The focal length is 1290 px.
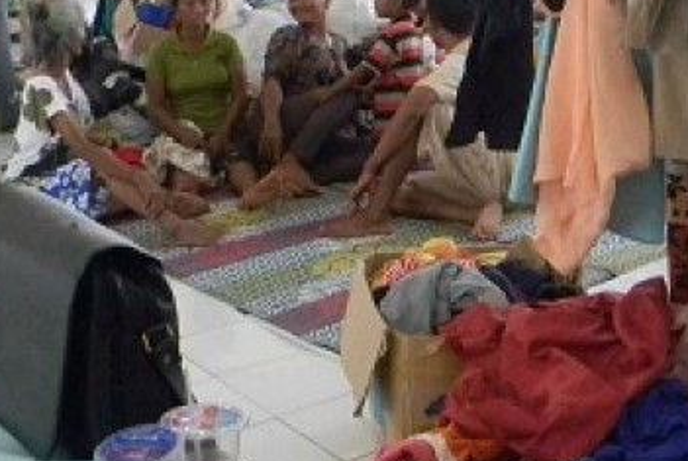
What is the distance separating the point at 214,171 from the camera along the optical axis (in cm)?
471

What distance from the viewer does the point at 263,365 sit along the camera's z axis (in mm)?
3161

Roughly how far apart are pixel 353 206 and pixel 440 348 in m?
1.82

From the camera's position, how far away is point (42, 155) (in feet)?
14.7

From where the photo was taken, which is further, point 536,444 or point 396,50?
point 396,50

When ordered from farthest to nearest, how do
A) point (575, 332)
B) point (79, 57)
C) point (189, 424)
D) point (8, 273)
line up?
point (79, 57) → point (575, 332) → point (8, 273) → point (189, 424)

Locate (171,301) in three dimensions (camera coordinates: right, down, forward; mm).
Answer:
(-231, 94, 1768)

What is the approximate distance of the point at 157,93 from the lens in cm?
471

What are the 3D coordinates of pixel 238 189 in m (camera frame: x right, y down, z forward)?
(-0.37, -0.15, 4.62)

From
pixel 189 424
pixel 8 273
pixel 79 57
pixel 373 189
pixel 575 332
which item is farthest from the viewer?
pixel 79 57

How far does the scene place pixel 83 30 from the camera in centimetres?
491

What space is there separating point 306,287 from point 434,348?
4.09 ft

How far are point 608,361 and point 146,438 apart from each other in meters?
0.96

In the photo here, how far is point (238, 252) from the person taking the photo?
13.1ft

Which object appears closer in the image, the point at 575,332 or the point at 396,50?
the point at 575,332

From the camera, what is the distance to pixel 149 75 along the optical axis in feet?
15.4

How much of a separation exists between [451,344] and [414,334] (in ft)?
0.32

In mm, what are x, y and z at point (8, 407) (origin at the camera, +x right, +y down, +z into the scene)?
(-467, 245, 1867)

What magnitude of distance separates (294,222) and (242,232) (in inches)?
7.3

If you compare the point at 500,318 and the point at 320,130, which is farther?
the point at 320,130

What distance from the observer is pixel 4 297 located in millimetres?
1864

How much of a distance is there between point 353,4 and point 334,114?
3.08 feet

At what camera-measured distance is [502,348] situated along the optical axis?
2280 millimetres
